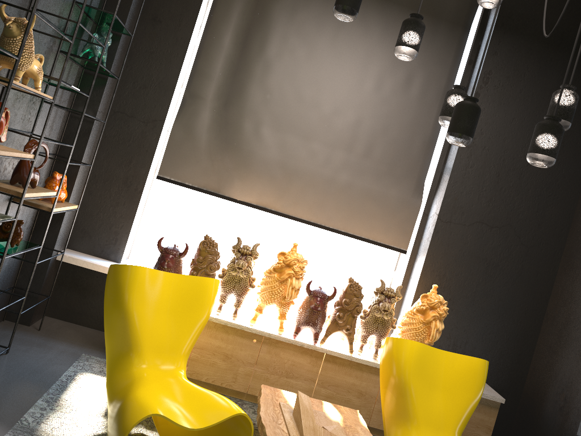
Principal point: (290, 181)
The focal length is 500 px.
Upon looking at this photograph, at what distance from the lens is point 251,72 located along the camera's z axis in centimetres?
412

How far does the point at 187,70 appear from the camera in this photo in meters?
4.37

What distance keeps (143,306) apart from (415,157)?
101 inches

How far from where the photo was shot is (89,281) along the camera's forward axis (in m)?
4.03

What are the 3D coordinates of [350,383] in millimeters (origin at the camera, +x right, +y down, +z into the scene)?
(429, 1444, 3593)

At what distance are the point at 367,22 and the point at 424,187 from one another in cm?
148

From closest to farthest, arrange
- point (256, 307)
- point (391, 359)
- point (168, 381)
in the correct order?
point (168, 381), point (391, 359), point (256, 307)

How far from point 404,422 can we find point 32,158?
8.30 feet

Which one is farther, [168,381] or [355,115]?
[355,115]

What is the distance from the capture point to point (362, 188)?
421 centimetres

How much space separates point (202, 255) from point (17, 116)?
143 centimetres

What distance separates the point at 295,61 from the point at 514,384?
3207 millimetres

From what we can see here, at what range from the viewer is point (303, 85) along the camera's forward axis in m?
4.18

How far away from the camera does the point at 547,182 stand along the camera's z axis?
4132mm

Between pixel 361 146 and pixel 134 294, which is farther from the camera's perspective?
pixel 361 146

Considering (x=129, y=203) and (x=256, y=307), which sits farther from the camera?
(x=129, y=203)

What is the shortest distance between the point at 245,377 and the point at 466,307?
1856 millimetres

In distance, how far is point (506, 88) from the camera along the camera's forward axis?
410 cm

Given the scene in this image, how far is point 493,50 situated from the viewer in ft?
13.4

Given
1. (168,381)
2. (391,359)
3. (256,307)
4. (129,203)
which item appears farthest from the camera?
(129,203)

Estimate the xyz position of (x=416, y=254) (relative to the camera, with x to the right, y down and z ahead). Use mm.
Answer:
(1069, 618, 4250)

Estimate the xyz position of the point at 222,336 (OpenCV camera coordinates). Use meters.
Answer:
(-0.48, 1.08, 3.52)

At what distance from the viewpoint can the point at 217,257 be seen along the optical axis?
3.51m
